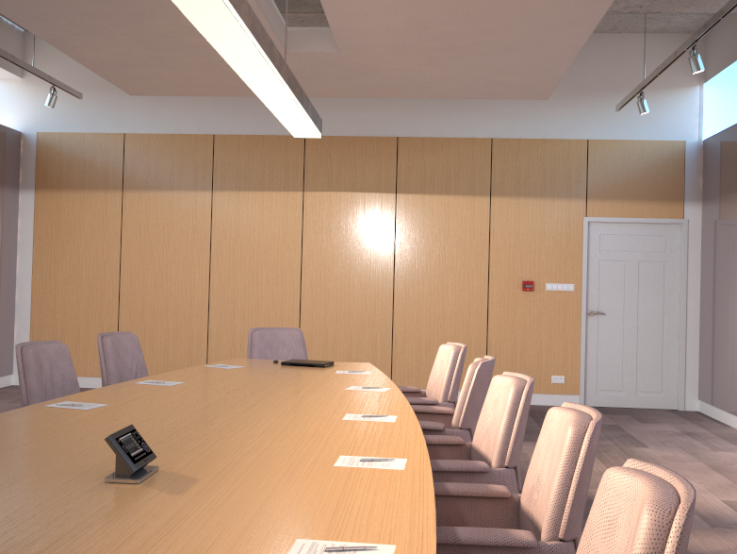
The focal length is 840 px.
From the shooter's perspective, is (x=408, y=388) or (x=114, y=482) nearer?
(x=114, y=482)

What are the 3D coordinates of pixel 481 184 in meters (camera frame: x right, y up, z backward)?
(1.30, 1.06, -9.62)

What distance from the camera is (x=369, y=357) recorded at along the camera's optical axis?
9.70 meters

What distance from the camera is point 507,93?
7.61 m

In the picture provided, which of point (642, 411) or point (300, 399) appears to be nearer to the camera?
point (300, 399)

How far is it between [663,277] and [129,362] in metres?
6.27

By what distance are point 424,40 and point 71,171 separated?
18.5 ft

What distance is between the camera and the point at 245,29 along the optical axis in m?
3.52

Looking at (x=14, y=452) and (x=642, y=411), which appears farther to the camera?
(x=642, y=411)

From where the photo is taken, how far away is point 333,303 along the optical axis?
973 cm

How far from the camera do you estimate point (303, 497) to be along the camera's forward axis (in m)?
2.33

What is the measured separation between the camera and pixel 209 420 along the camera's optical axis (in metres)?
3.54

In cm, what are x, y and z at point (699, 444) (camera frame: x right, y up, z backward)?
(293, -147, -744)

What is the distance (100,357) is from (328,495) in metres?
3.61

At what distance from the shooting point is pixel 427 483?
2541 mm

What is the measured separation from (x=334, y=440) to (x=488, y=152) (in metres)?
6.92

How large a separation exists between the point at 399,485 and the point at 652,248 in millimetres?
7759

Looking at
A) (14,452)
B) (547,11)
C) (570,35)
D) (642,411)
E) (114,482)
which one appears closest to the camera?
(114,482)

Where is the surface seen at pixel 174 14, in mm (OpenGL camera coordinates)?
(-1290, 1746, -5530)

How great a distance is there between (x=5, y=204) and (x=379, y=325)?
15.0 ft

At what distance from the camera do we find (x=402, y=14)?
17.8ft

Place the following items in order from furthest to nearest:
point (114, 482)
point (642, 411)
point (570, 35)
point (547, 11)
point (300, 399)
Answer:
point (642, 411)
point (570, 35)
point (547, 11)
point (300, 399)
point (114, 482)

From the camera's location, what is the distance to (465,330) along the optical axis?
962cm
